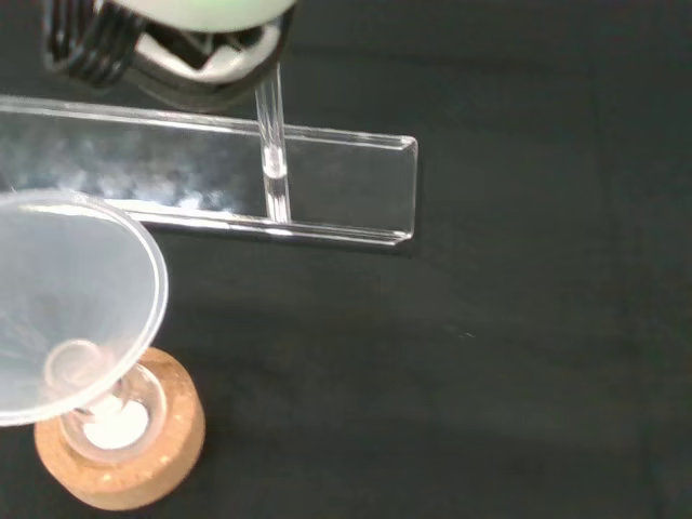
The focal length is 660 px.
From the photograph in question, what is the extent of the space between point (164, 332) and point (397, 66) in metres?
0.298

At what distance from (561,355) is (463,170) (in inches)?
6.21

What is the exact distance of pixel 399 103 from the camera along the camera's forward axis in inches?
20.75

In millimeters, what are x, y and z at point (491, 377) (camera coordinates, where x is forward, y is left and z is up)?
(387, -83, -69)

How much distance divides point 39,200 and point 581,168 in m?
0.372

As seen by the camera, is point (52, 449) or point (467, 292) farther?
point (467, 292)

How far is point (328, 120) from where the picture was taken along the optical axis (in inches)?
20.22

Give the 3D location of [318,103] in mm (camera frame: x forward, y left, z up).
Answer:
(525, 24, 125)

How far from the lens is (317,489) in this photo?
34.7 cm

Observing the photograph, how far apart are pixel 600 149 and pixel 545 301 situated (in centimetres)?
15.0

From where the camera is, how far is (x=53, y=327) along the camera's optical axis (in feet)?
0.877

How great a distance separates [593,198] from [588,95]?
111mm

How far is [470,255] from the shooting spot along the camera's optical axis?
1.440ft

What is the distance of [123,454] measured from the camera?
0.322 metres

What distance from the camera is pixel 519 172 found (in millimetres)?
485

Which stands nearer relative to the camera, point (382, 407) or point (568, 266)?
point (382, 407)

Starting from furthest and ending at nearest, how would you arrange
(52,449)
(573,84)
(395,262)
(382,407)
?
(573,84) > (395,262) > (382,407) > (52,449)

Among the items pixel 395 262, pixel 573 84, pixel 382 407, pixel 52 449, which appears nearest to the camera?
pixel 52 449

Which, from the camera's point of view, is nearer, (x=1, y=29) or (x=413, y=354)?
(x=413, y=354)

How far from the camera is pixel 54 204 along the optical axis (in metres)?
0.261

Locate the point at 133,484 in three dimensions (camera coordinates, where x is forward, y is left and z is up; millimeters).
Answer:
(318, 103, -107)

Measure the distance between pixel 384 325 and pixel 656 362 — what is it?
0.162 metres

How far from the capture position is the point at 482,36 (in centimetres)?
58.1
